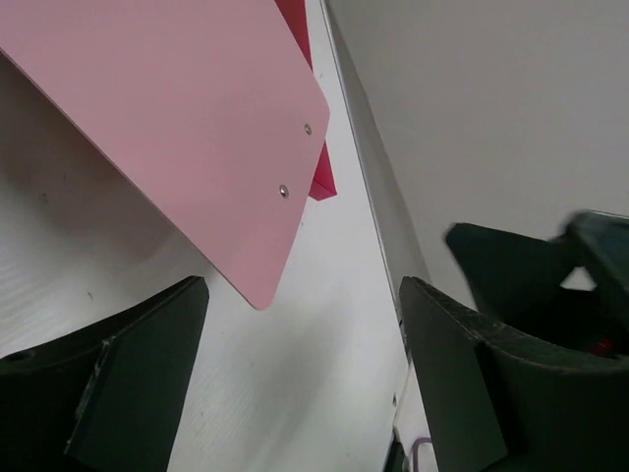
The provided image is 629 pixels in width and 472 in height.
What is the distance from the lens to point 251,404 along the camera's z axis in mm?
250

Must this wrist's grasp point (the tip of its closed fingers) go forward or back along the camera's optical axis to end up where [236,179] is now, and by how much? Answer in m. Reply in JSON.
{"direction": "forward", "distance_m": 0.030}

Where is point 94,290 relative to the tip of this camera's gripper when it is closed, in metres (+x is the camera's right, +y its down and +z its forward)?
(-0.091, 0.005, 0.016)

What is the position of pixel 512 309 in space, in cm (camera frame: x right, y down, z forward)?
(10.8, 3.8, 21.2)

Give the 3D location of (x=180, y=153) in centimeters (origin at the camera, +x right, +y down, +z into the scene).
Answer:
(-5.4, -3.4, 15.1)

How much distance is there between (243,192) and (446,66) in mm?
422

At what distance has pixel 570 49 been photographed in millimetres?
452

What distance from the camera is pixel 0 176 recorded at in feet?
0.46

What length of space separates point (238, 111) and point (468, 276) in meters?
0.15

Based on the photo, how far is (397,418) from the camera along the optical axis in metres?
0.50

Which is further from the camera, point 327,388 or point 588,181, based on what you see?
point 588,181

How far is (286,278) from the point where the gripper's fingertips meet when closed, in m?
0.16

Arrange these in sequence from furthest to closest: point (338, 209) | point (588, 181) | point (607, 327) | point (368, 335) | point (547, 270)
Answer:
point (588, 181)
point (368, 335)
point (338, 209)
point (547, 270)
point (607, 327)

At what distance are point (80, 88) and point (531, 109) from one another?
518mm

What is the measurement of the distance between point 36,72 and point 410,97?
482 mm

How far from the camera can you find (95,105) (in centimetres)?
12.3

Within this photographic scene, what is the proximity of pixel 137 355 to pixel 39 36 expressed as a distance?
9.8 centimetres

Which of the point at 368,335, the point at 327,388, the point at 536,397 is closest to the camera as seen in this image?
the point at 536,397

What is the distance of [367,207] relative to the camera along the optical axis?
48.8 cm

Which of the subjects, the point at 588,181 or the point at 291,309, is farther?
the point at 588,181

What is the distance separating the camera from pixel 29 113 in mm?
150

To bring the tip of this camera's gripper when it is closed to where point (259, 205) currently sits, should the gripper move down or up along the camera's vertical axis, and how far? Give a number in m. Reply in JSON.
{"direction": "up", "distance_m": 0.034}

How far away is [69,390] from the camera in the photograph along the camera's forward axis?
0.216 feet

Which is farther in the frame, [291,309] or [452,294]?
[452,294]

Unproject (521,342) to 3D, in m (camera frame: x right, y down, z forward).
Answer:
(0.043, 0.021, 0.081)

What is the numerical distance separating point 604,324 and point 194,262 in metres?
0.22

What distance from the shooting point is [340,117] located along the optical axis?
441 millimetres
